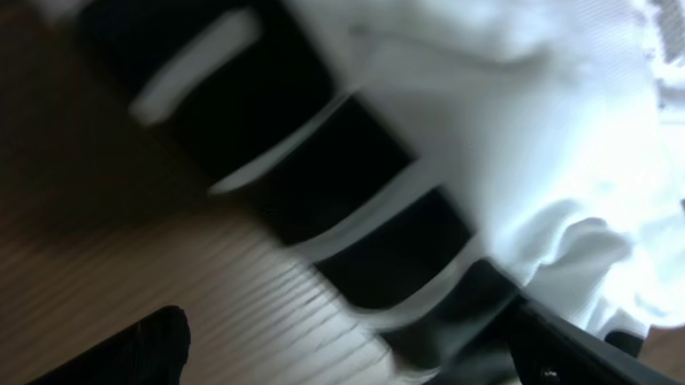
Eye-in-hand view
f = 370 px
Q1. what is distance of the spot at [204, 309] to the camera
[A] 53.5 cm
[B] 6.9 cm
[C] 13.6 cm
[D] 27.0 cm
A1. C

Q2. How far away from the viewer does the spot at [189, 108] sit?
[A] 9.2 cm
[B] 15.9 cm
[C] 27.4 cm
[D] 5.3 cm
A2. A

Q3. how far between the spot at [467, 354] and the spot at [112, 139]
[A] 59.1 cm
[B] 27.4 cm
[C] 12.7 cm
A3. C

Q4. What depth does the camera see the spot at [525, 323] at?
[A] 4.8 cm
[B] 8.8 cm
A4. B

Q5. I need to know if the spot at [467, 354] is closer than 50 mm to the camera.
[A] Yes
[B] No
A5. B

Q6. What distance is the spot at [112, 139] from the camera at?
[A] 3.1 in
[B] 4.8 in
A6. B

